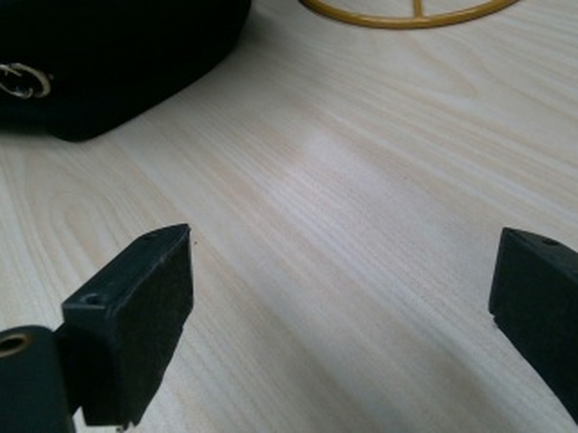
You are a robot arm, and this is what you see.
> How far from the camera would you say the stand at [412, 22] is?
Around 207 mm.
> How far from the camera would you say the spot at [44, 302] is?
Around 155 mm.
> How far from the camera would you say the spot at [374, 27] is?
Around 214 mm.
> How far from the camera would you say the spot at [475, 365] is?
Around 114 mm.
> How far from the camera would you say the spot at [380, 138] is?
Around 170 mm.
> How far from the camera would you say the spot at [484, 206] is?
Around 143 mm.
